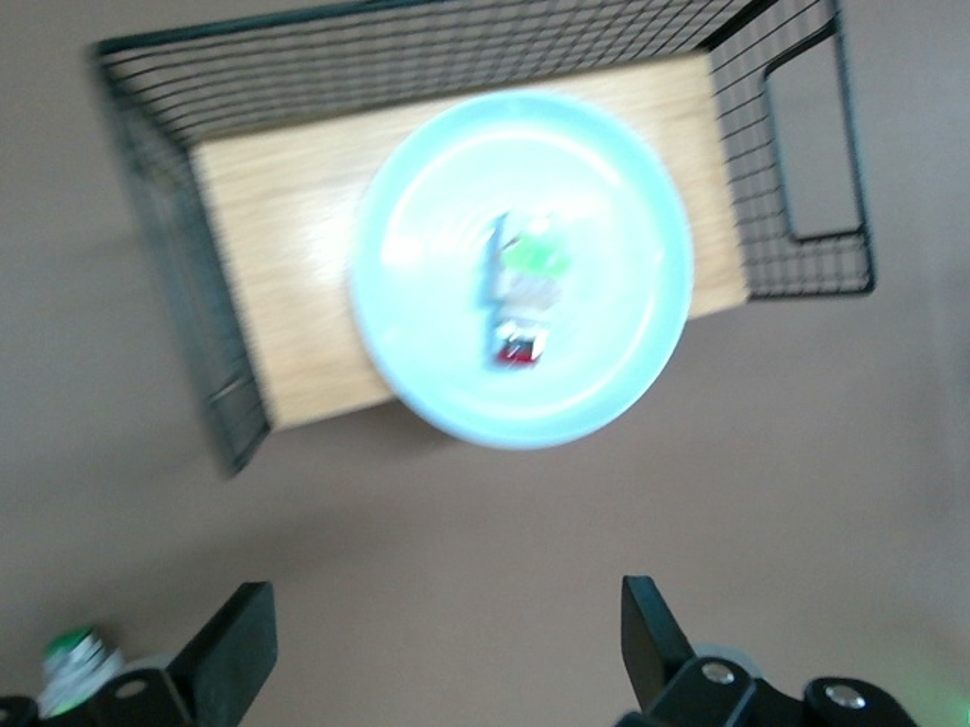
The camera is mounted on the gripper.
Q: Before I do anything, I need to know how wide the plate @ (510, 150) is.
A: Close to 18.6 centimeters.
